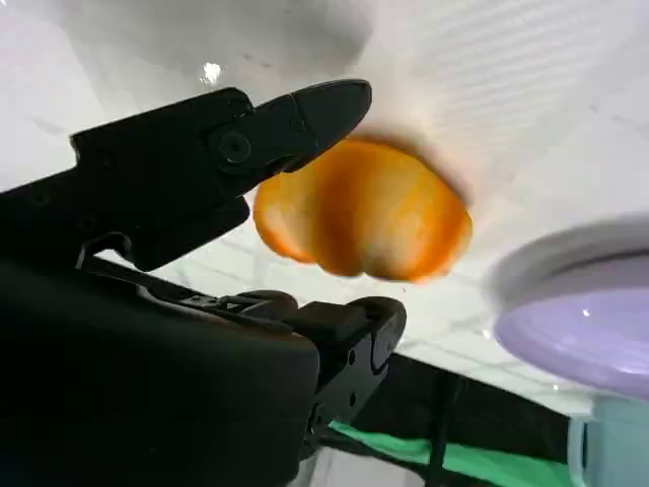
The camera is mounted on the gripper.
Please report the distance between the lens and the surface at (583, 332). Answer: Around 25.7 cm.
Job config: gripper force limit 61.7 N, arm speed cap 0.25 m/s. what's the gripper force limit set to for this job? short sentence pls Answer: The gripper force limit is 61.7 N.
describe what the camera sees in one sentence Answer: An open black gripper is over an orange-and-cream bread-like item on a white surface, with a purple plate and part of a light blue mug-like object to the right and some green material below.
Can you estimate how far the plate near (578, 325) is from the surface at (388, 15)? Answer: Around 23.0 cm.
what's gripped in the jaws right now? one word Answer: Nothing
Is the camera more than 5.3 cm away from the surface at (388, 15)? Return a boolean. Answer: True
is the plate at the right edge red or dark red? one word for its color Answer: Purple
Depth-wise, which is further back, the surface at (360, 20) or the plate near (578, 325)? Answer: The plate near (578, 325).
